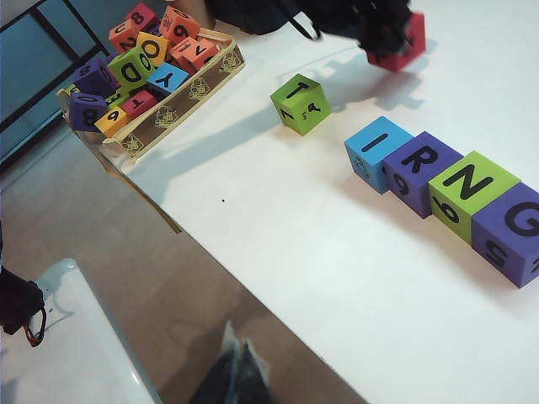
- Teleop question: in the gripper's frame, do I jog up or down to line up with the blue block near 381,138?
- Go down.
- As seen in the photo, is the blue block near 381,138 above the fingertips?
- Yes.
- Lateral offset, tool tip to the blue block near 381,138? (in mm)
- My estimate is 111 mm right.
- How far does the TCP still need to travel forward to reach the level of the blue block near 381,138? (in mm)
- 304 mm more.
